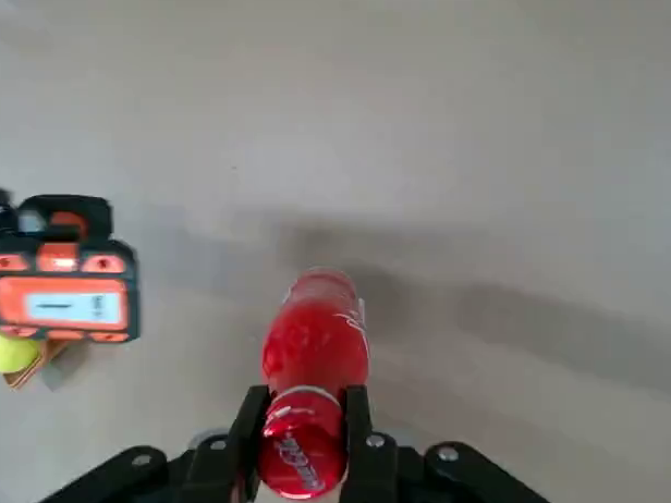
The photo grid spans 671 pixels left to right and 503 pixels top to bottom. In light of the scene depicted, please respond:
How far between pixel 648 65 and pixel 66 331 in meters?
0.460

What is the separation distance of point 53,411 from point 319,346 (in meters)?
0.885

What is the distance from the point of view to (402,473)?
101 mm

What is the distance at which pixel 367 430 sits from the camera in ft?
0.375

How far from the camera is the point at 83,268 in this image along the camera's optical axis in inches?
9.78

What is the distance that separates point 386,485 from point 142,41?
70.8cm

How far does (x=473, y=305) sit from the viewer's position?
404 millimetres

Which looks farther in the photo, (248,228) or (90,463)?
(90,463)

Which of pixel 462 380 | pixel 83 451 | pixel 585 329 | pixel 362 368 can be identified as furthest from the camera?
pixel 83 451

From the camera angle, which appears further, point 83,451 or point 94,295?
point 83,451

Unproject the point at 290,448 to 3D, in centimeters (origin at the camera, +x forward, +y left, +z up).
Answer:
(12.2, 1.3, -5.8)

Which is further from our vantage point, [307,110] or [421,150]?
[307,110]

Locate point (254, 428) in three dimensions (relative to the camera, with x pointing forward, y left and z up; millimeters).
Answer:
(121, 23, -51)

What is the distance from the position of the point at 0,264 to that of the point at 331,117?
333mm

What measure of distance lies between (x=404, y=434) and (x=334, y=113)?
357mm

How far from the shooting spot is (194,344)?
599 millimetres

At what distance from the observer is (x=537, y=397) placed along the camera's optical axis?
0.381 m

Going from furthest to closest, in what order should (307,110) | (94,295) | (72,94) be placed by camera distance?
(72,94) > (307,110) > (94,295)

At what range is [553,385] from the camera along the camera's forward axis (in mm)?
373

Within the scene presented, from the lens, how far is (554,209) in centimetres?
36.5

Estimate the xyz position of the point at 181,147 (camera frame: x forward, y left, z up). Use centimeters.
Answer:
(59.0, 21.6, 14.6)

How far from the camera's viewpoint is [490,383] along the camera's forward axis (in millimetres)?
400

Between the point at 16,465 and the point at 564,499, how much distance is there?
1070 millimetres
